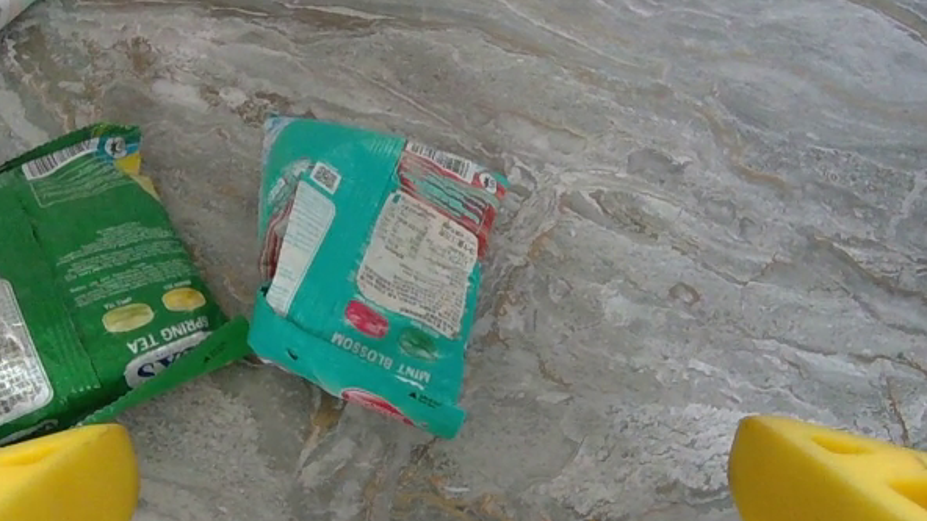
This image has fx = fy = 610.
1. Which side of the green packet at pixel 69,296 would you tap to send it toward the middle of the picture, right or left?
left
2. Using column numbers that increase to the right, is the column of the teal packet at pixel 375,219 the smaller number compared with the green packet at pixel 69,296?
no
